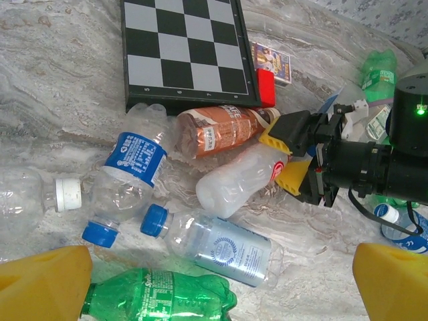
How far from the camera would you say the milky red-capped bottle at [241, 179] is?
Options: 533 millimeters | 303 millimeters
303 millimeters
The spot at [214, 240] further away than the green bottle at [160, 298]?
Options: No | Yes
Yes
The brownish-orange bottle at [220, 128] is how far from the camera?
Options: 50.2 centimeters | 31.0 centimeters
31.0 centimeters
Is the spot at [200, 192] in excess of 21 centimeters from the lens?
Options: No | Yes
Yes
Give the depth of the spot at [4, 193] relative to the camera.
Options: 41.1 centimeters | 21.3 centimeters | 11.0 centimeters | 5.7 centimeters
21.3 centimeters
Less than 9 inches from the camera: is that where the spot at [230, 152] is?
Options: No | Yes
No
